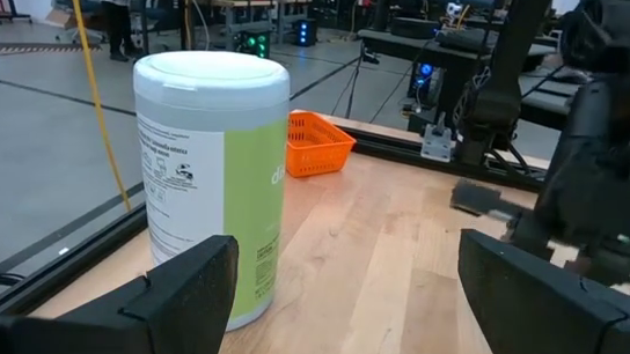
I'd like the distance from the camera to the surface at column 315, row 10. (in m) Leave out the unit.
5.275
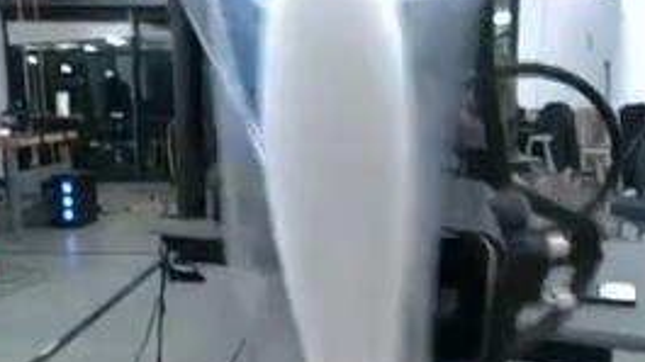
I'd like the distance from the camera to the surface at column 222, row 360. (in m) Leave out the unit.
3.368
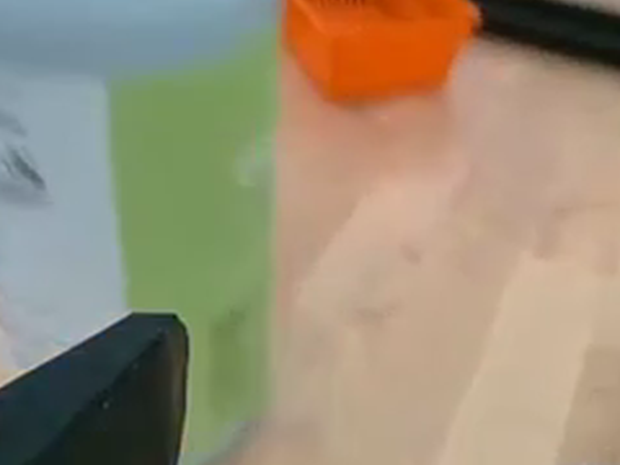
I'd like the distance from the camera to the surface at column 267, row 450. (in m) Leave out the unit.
0.350
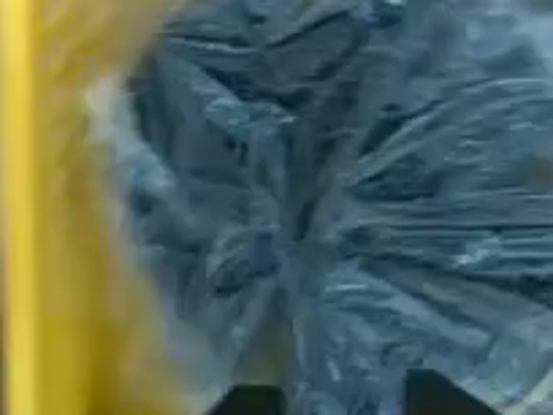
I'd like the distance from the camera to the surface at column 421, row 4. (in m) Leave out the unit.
0.151
